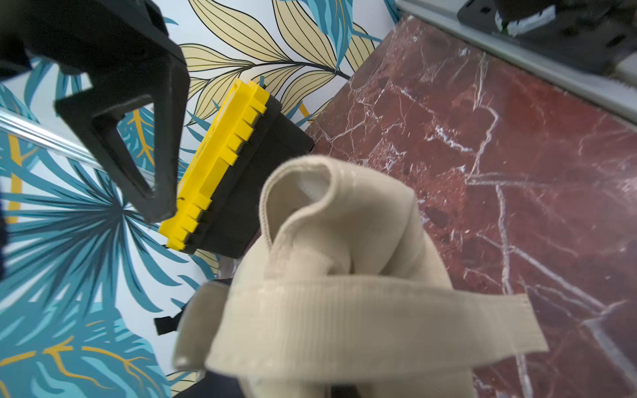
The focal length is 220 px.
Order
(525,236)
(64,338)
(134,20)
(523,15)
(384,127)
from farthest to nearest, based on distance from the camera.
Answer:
(64,338) → (384,127) → (523,15) → (525,236) → (134,20)

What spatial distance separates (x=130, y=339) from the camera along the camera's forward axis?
474 millimetres

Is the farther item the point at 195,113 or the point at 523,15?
the point at 195,113

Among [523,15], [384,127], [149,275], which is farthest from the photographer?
[149,275]

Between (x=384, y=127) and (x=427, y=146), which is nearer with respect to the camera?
(x=427, y=146)

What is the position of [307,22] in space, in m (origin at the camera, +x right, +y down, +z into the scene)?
(-0.022, -0.344, 0.467)

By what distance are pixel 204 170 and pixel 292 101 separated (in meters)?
0.279

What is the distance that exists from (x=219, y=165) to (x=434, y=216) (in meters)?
0.368

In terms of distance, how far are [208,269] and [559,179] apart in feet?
2.440

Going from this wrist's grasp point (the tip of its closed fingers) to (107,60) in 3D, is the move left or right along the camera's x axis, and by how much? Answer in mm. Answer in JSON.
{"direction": "left", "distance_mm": 108}

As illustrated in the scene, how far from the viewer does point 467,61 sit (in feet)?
0.890

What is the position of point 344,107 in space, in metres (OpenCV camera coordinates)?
(0.053, -0.174, 0.457)

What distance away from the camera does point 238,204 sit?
476 millimetres

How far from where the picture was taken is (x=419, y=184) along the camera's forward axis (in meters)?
0.253

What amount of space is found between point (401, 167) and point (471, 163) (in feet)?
0.259

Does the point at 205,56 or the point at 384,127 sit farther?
the point at 205,56

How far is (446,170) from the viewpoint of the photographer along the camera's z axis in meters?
0.236

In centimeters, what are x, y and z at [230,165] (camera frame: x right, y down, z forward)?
(-16.7, -5.8, 42.6)

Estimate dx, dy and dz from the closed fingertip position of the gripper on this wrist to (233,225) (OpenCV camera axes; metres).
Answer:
(-0.189, 0.005, 0.400)

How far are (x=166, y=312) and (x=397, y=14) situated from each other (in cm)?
83.3

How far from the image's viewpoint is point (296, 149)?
47.5 cm

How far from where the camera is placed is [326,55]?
20.27 inches

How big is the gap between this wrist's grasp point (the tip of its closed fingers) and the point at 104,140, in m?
0.142

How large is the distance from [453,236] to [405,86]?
23.5cm

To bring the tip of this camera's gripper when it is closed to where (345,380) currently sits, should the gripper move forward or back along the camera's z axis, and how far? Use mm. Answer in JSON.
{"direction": "back", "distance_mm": 40}

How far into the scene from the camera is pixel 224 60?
0.494m

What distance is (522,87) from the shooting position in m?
0.211
